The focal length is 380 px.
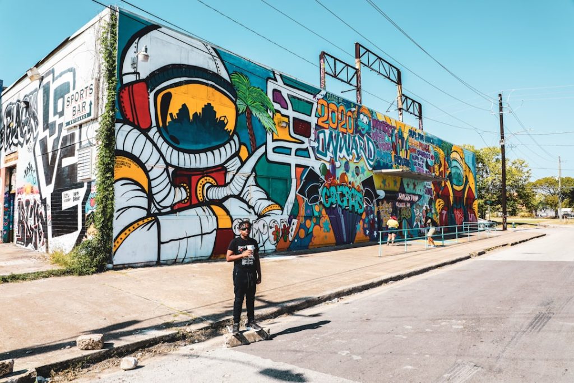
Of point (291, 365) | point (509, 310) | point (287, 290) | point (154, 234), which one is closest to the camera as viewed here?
point (291, 365)

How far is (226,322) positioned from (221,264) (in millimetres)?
5317

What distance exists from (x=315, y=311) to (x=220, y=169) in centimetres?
687

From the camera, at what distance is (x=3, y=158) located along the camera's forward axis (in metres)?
17.7

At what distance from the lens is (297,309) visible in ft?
22.5

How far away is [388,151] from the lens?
21.7 meters

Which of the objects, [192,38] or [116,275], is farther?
[192,38]

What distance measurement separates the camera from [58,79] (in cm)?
1266

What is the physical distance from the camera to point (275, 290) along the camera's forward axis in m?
7.95

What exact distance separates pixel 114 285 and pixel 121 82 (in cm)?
549

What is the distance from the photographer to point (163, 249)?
35.2 ft

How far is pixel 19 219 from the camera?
15172 mm

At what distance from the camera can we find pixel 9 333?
4.98m

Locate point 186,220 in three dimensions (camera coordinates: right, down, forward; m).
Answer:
(-3.01, 0.87, 11.36)

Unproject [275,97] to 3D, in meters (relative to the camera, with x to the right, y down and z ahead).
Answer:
(-0.45, -3.67, 14.80)

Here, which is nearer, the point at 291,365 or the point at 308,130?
the point at 291,365

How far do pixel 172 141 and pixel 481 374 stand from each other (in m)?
9.65

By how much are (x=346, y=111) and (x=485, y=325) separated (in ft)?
46.9

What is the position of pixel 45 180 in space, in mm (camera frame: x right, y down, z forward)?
(-8232, -382, 12961)

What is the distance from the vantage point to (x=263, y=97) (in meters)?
14.2

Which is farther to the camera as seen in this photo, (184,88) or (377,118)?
(377,118)

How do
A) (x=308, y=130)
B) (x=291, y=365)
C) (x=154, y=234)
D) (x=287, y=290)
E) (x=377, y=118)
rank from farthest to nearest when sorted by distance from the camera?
(x=377, y=118) → (x=308, y=130) → (x=154, y=234) → (x=287, y=290) → (x=291, y=365)

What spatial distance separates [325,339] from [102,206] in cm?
710
